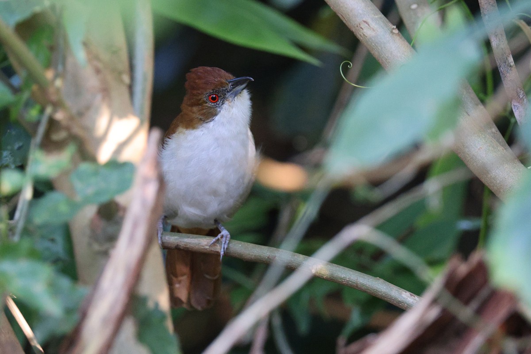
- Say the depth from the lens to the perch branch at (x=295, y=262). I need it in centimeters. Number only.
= 50.2
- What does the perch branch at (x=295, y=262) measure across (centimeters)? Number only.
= 1.0
